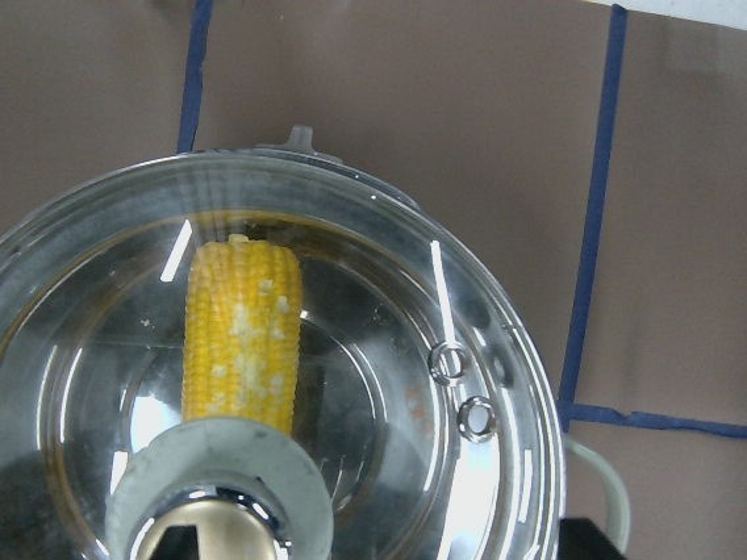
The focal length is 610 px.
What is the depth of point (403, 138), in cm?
35.8
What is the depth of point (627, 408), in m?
0.37
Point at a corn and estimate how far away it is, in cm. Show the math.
Location: (245, 283)
Edges: (186, 329), (299, 336)
Apparent span = sqrt((299 - 186)^2 + (336 - 329)^2) = 113 px
Real span: about 4.9 cm
Depth = focal length * real span / apparent span = 610 * 4.9 / 113 = 26.5 cm
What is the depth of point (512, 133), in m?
0.36
